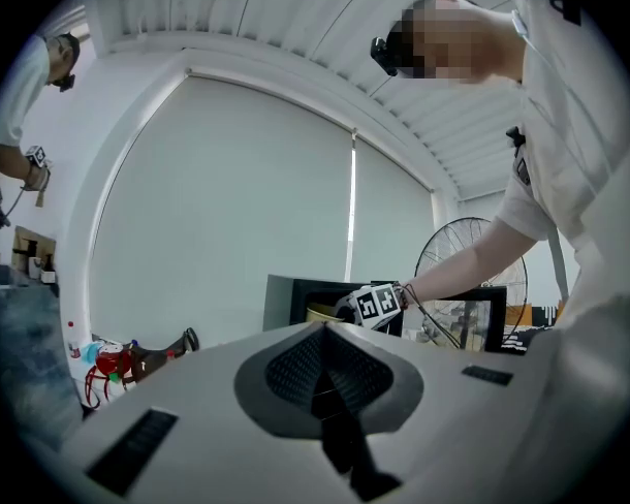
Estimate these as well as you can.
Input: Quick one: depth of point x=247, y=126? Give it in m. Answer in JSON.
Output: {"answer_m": 0.919}
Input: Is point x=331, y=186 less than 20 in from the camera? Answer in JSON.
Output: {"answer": false}
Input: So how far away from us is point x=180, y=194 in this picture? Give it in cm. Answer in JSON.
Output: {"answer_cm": 71.4}
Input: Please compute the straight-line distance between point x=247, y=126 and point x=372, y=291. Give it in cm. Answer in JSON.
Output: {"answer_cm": 134.5}
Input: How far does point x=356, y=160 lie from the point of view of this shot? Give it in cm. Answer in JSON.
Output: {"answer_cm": 138.8}
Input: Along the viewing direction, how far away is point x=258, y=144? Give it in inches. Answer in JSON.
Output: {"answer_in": 37.7}
